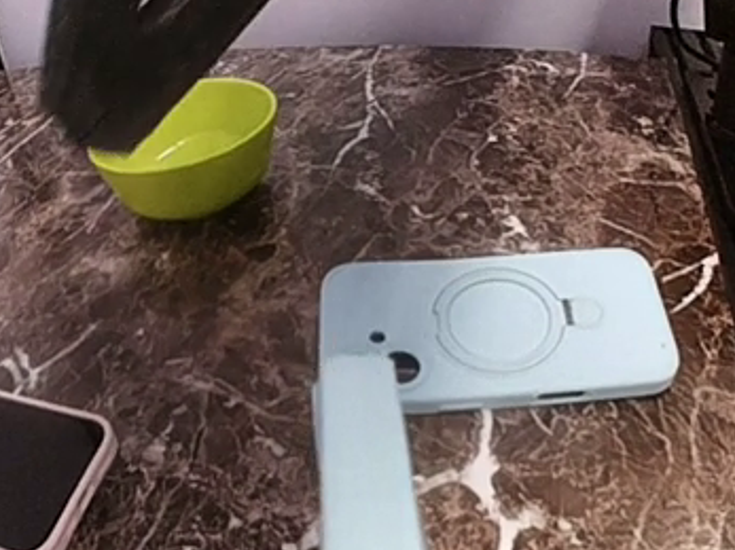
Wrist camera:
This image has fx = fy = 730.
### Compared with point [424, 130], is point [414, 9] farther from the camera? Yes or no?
Yes

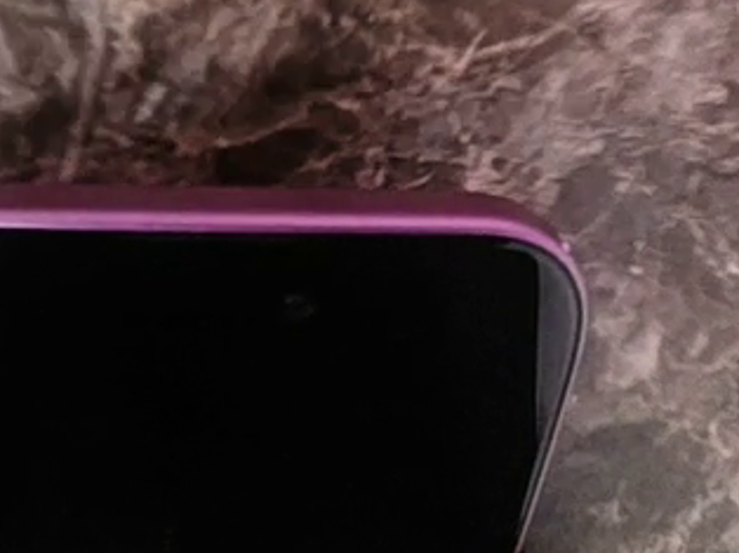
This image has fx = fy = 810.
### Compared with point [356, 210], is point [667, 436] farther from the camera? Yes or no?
Yes

